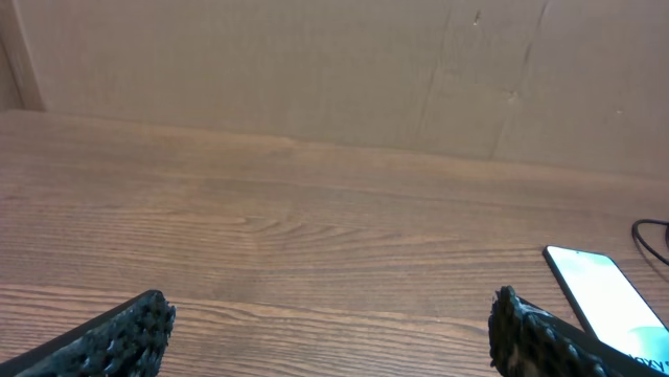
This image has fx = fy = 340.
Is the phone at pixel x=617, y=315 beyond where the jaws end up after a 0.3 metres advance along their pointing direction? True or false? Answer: False
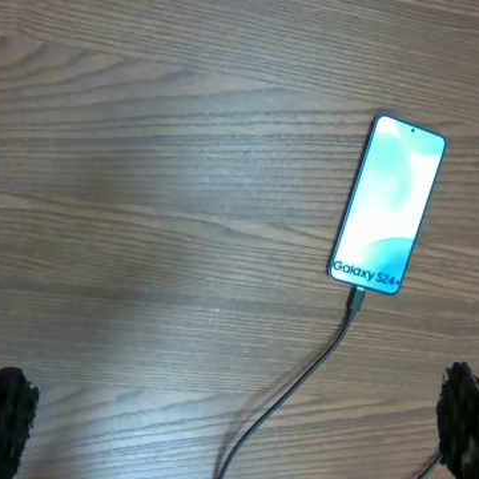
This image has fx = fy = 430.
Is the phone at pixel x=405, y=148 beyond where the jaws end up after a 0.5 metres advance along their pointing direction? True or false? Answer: False
